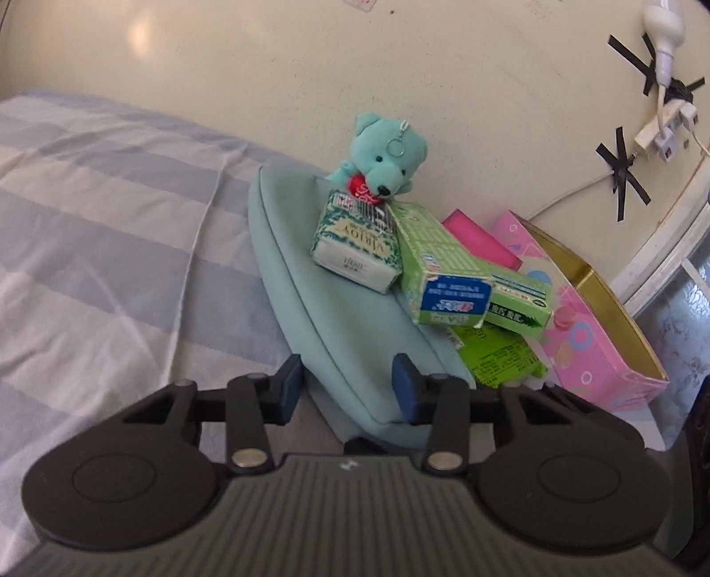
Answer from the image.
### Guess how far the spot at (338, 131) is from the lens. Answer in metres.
0.374 metres

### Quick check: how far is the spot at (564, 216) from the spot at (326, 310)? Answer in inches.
20.3 inches

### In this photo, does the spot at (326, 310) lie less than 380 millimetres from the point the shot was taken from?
yes

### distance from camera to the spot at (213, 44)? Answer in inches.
11.0 inches

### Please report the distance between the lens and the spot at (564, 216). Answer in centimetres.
47.5 centimetres

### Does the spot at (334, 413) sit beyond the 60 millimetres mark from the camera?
yes

